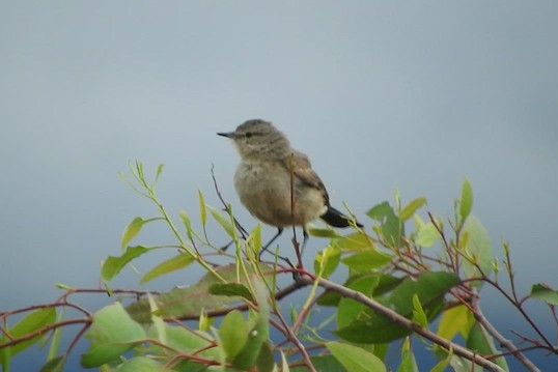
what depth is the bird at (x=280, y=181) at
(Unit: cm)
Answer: I'd estimate 117.6 cm.
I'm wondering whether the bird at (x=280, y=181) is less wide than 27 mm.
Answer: nope
